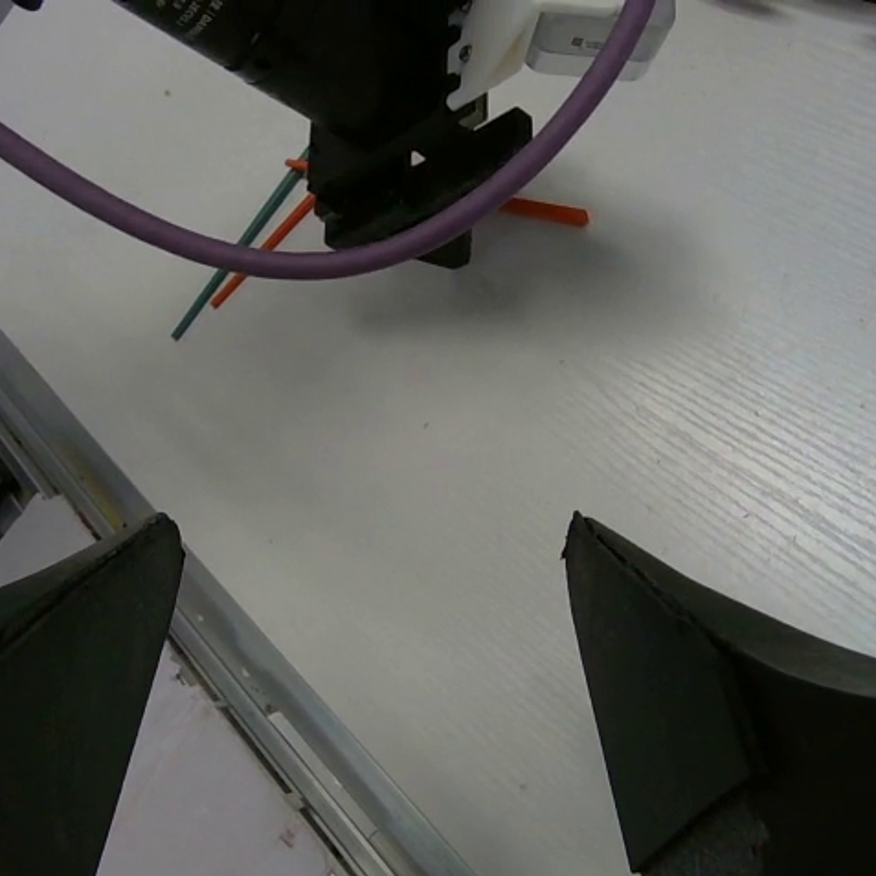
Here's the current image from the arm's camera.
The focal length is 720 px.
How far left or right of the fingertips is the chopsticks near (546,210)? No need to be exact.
Measured sideways from the fingers, the position of the chopsticks near (546,210) is 0.08 meters right.
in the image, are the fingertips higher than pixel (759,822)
Yes.
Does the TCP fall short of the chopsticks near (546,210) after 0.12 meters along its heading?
yes
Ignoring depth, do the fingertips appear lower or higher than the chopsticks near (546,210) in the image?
The fingertips are lower in the image.
